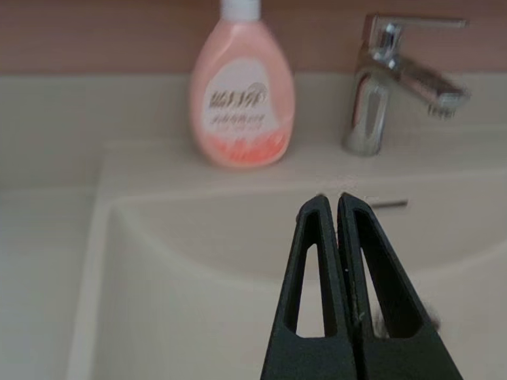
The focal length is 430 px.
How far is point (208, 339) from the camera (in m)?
0.410
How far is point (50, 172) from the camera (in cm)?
49.7
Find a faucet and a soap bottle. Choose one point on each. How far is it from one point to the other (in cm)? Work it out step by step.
Faucet: pixel (383, 67), depth ≈ 45.3 cm
Soap bottle: pixel (241, 80), depth ≈ 41.9 cm
Offset across the image ≈ 15.0 cm
Depth offset = 45.3 - 41.9 = 3.4 cm
Distance = sqrt(offset across the image^2 + depth offset^2) = sqrt(15.0^2 + 3.4^2) = 15.4 cm
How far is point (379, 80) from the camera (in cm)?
47.3
